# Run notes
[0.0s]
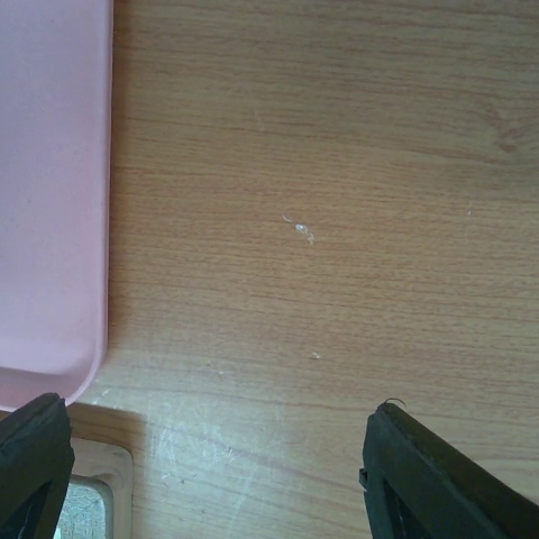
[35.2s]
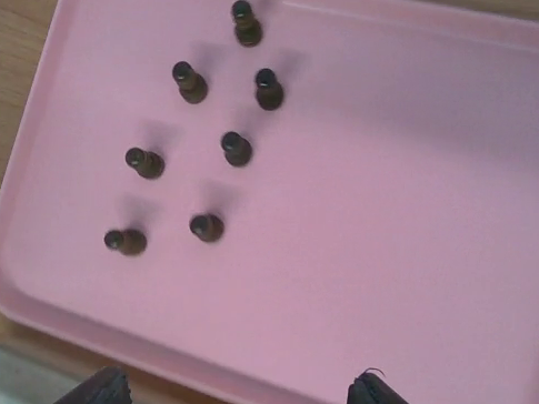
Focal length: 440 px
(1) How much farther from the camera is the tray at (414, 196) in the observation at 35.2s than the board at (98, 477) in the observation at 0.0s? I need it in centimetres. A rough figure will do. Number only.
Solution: 6
